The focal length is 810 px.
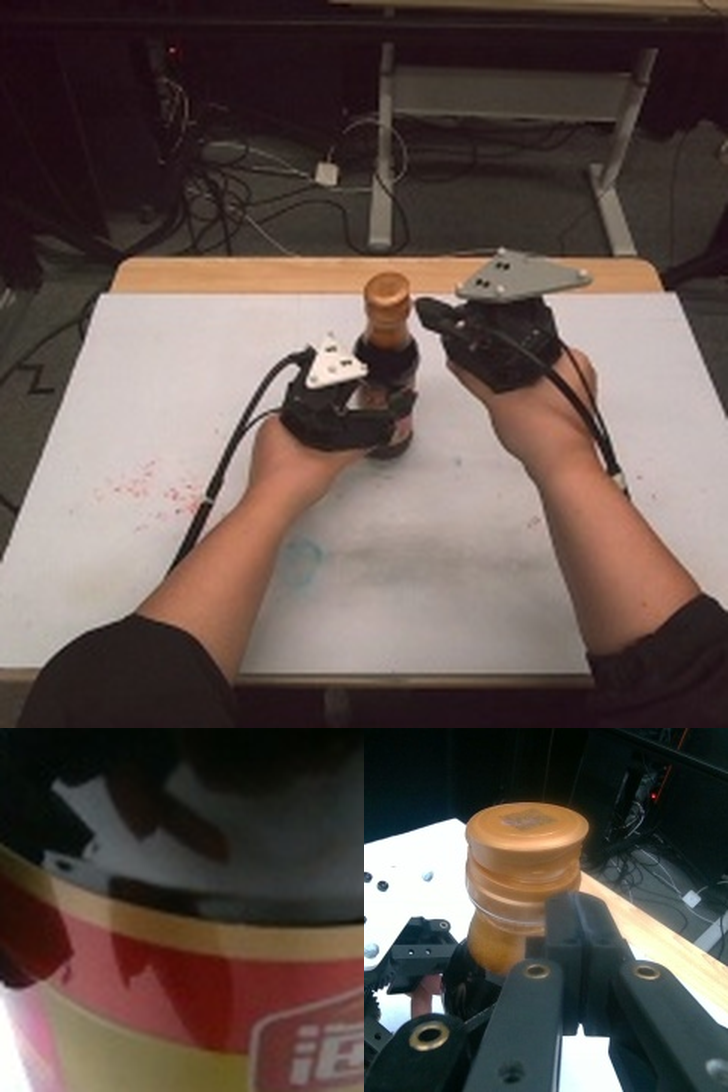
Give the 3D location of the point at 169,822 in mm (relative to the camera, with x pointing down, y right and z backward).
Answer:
(-7, -1, -60)

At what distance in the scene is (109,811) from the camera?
0.061m

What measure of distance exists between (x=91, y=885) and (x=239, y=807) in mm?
17

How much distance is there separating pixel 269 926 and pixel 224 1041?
0.053 feet

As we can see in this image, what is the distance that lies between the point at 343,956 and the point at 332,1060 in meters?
0.015

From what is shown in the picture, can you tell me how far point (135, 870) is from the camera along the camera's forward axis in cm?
6.5

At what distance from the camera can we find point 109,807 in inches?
2.38

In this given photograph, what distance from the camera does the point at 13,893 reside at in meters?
0.076

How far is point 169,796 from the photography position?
5.8 centimetres

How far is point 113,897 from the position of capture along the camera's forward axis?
0.225 feet

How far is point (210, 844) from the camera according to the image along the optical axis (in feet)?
0.201

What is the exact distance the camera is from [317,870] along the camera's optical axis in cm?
6.2

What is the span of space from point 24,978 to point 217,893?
0.099 feet

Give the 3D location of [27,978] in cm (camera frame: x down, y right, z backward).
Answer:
(0.7, -1.6, -8.6)

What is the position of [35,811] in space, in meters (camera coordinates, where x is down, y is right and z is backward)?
(-0.008, -0.012, -0.064)

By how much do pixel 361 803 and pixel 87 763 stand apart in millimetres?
20

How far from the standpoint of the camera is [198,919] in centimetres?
6.8
